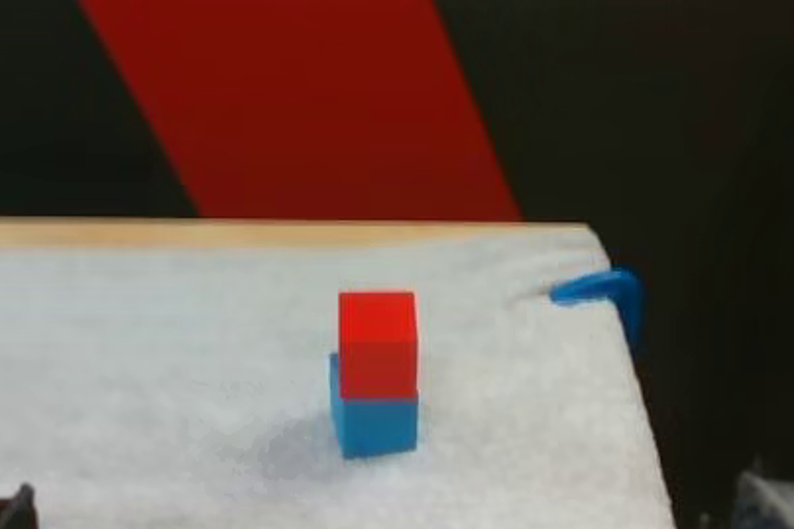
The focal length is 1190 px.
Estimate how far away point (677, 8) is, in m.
1.003
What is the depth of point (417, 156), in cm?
110.6
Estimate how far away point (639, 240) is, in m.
1.141
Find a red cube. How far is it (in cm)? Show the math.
Position in the image: (374, 319)
Endpoints: (378, 292), (378, 398)
Span in pixels = 398 - 292 = 106 px
Physical span ≈ 5.3 cm
Distance from the camera = focal length · physical span / span in pixels = 1190 · 5.3 / 106 = 59.5 cm
